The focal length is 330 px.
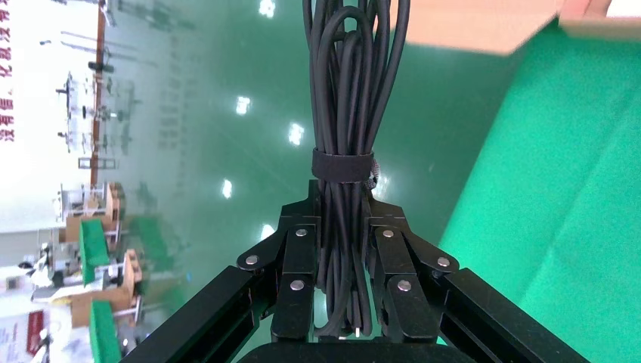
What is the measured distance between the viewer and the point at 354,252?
0.144 metres

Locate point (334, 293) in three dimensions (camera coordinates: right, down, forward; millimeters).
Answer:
(6, 50, 150)

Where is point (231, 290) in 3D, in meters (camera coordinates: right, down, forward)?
(-0.026, 0.030, 0.095)

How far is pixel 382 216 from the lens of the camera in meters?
0.137

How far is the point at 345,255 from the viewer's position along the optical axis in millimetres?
143

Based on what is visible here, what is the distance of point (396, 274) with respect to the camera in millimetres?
99

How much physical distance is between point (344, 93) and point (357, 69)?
0.034 ft

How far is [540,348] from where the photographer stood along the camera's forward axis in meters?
0.077

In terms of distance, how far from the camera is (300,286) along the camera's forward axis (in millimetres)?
94

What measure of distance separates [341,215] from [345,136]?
0.109ft

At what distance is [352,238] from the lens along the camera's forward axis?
14.3cm

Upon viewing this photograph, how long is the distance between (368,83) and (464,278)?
0.078m

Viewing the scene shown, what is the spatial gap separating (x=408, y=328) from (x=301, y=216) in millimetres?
69

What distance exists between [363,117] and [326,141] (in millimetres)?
18

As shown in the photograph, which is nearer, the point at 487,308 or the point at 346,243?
the point at 487,308

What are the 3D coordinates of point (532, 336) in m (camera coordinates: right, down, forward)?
(0.052, 0.037, 0.081)

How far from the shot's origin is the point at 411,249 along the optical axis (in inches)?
4.61

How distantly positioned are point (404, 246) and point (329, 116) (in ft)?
0.191

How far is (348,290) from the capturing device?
5.71 inches
